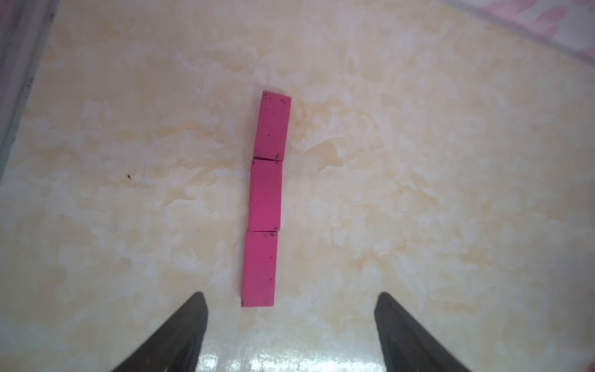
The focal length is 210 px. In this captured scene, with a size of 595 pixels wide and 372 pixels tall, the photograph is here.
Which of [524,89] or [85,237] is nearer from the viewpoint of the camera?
[85,237]

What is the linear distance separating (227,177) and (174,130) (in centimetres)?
6.2

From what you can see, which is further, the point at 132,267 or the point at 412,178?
the point at 412,178

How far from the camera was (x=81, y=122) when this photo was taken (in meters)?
0.176

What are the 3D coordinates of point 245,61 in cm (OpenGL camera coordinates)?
(-4.6, 11.5, -20.8)

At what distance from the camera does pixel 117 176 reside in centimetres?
17.7

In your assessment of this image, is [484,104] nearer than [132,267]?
No

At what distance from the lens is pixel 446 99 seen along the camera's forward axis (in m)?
0.252

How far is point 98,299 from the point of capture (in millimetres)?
166

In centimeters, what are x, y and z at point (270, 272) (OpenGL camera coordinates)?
(-1.8, -7.2, -18.3)

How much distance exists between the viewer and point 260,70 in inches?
8.29

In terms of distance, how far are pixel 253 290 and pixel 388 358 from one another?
12.0 centimetres

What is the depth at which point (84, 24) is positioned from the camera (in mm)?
183

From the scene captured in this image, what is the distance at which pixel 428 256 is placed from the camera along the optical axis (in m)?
0.229

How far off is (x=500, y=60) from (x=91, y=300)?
510 millimetres

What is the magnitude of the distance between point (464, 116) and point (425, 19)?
4.82 inches

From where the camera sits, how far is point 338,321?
203mm

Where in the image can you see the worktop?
(434,193)
